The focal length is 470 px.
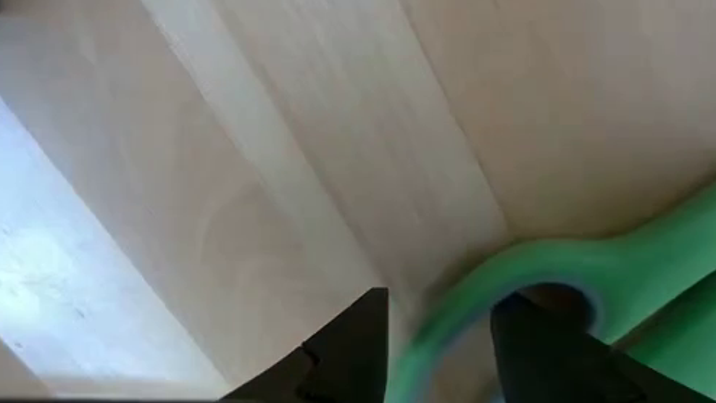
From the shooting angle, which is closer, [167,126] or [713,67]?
[713,67]

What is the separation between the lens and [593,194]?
83mm

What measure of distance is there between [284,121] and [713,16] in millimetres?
74

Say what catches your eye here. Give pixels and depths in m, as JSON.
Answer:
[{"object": "green-handled scissors", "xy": [660, 276], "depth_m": 0.081}]

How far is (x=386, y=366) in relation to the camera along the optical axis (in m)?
0.09

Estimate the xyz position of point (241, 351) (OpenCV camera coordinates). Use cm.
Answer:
(-3.0, 3.8, 12.0)

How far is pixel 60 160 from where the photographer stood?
4.35 inches

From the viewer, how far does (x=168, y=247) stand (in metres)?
0.11

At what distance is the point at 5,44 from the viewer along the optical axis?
0.10m

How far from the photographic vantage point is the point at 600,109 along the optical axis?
7.7 cm

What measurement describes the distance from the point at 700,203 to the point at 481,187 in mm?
38

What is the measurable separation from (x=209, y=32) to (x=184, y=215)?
0.131 feet

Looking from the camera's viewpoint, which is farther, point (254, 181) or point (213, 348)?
point (213, 348)

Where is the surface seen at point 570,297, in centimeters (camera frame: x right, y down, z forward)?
(4.3, 2.0, 9.1)

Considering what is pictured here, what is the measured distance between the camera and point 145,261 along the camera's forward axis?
0.12 m

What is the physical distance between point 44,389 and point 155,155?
0.09m

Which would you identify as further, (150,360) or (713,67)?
(150,360)

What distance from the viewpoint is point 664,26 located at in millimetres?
71
